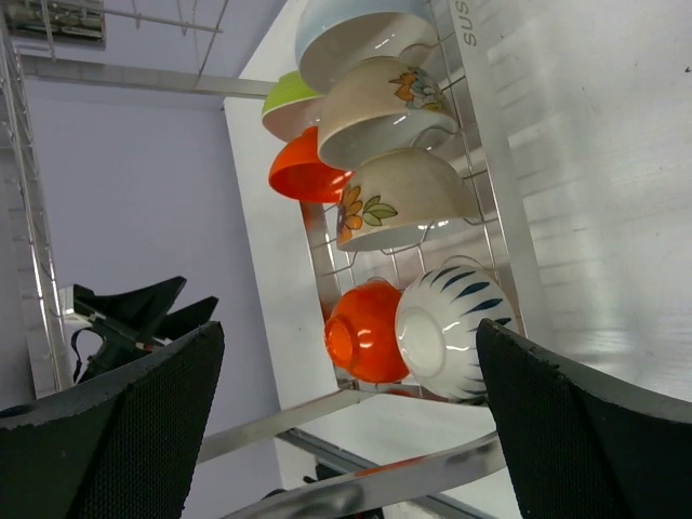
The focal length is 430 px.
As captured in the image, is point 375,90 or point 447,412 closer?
point 375,90

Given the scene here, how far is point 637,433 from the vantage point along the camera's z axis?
0.222 feet

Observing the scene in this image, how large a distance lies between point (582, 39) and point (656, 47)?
0.051 m

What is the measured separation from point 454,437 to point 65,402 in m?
0.452

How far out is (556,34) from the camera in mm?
313

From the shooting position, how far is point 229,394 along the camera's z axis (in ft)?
2.910

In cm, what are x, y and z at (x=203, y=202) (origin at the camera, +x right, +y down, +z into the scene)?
(-32.4, -13.6, 91.0)

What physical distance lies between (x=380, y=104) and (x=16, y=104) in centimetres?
32.2

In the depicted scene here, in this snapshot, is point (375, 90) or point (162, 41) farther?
point (162, 41)

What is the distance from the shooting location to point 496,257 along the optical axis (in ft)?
1.258

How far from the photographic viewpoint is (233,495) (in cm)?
86.9

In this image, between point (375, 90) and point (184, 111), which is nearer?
point (375, 90)

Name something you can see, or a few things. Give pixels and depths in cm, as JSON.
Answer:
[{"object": "flat shiny bar", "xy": [493, 161], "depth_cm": 29.3}, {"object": "pale bluish-white bowl", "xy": [357, 27], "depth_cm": 31.4}]

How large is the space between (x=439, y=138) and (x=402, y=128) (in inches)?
1.34

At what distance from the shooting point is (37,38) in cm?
38.7

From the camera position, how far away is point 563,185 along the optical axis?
325mm

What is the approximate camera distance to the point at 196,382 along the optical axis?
4.85 inches

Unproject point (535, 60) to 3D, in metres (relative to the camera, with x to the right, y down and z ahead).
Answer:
(0.142, -0.161, 0.330)
